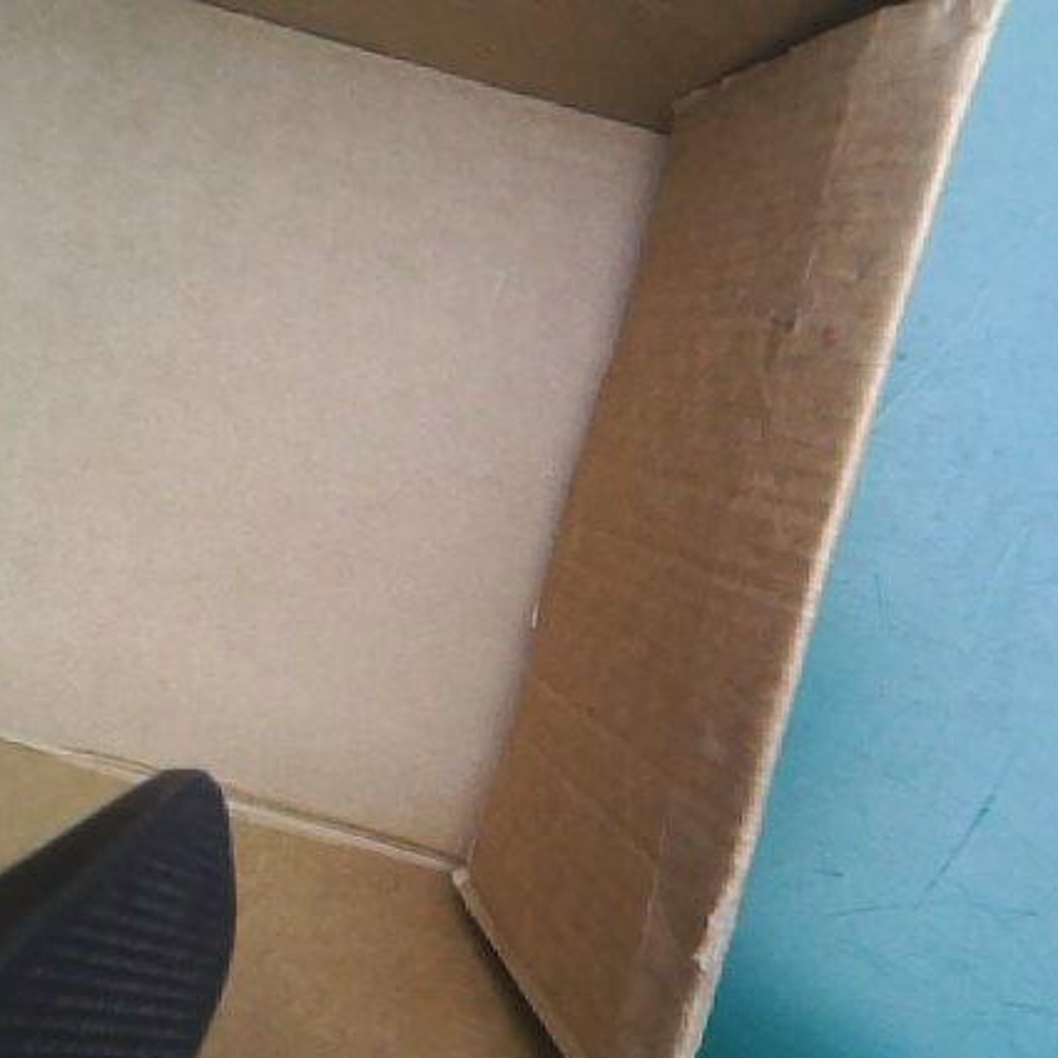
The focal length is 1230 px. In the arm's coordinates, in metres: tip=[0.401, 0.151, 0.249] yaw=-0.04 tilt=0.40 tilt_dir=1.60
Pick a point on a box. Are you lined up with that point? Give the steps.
Box: pixel (364, 429)
Spot straight below the gripper: (676, 702)
Gap right in the picture ≈ -0.076 m
Gap up in the picture ≈ 0.064 m
Picture right, in the arm's axes = (cos(yaw), sin(yaw)) = (cos(-0.04), sin(-0.04)) = (0.999, -0.040)
Picture up, in the arm's axes = (-sin(yaw), cos(yaw)) = (0.040, 0.999)
Move = gap right * picture right + gap up * picture up = -0.076 * (0.999, -0.040) + 0.064 * (0.040, 0.999) = (-0.073, 0.067) m
New position = tip + move = (0.401, 0.151) + (-0.073, 0.067) = (0.328, 0.218) m
Length of the move = sqrt((-0.073)^2 + 0.067^2) = 0.099 m
Lined up (within 0.02 m)? 0.099 >= 0.02, so no
